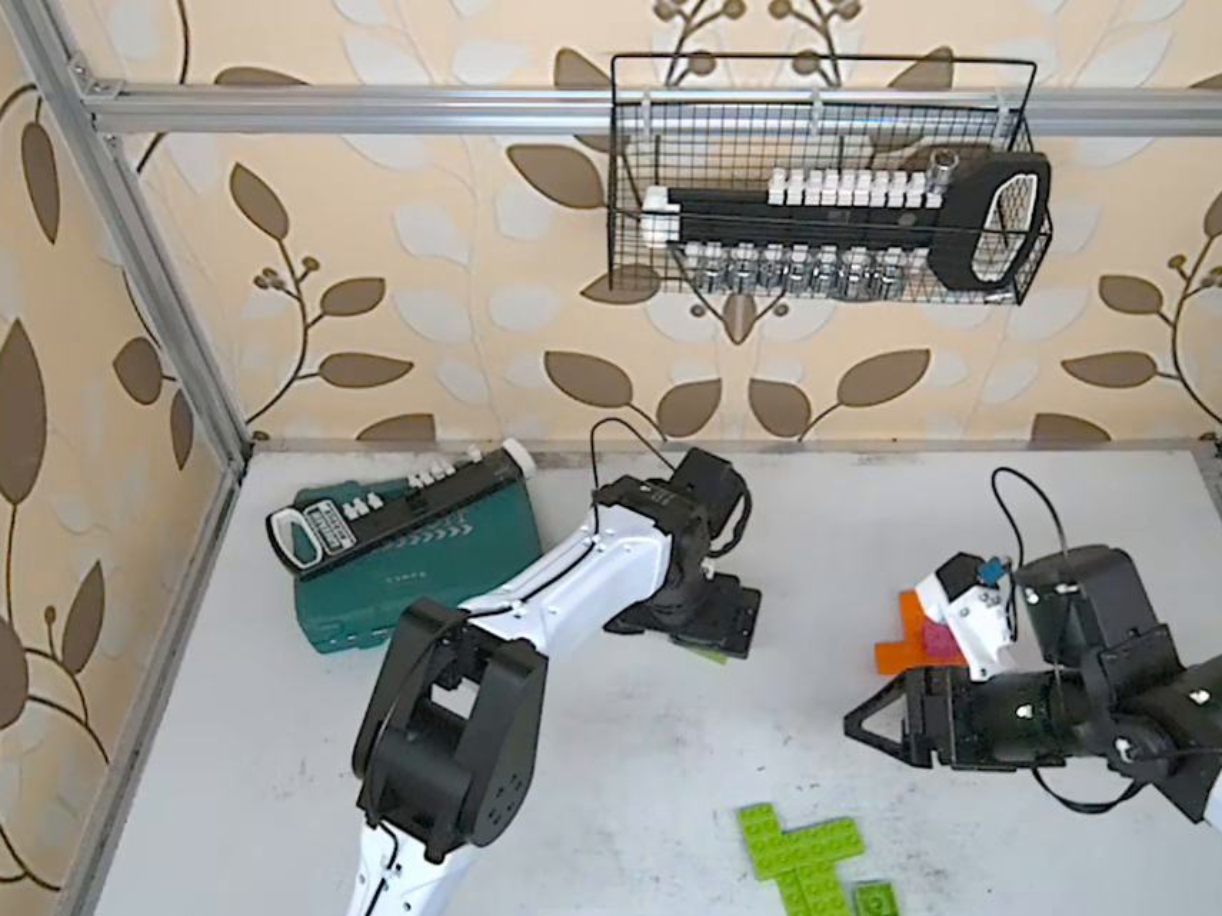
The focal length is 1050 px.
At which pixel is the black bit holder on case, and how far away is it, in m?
(305, 535), 1.068 m
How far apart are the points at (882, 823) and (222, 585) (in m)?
0.720
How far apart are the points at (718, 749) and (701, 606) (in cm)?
16.5
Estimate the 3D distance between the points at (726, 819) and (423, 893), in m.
0.373
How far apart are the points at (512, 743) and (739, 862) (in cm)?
38.8
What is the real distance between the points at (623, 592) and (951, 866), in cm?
41.7
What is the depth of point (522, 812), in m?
0.654
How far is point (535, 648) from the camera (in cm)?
61.4
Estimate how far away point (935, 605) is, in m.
0.736
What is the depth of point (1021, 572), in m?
0.645
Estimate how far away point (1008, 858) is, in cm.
91.5
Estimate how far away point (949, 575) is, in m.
0.740
